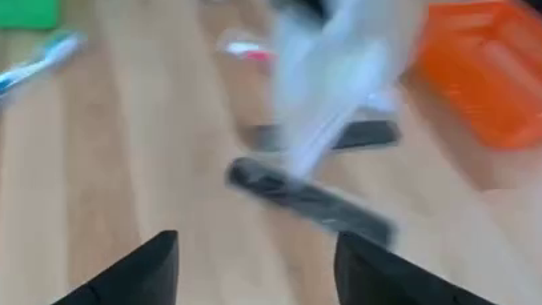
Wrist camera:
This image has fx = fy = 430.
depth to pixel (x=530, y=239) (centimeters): 35.2
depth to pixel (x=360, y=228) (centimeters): 32.1
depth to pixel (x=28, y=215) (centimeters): 26.7
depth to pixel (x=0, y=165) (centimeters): 28.6
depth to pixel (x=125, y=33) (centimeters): 40.9
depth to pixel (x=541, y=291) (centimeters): 32.3
